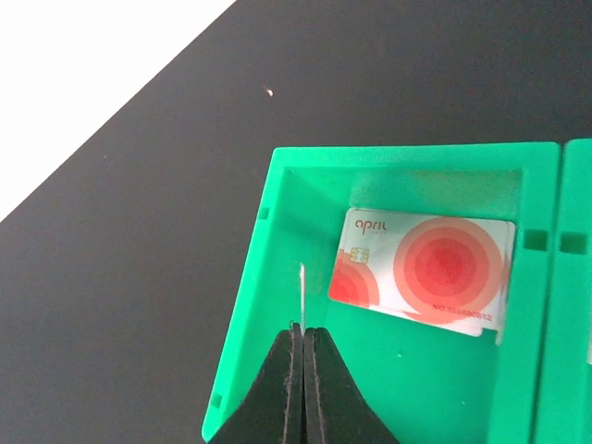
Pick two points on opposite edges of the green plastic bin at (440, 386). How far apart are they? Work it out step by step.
True size ≈ 12.0 cm
Edges: (239, 288), (545, 294)
Size in the image = √((545 − 239)² + (294 − 288)²) = 306 px
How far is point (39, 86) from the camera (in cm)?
40.2
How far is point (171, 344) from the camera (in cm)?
29.3
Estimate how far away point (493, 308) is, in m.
0.175
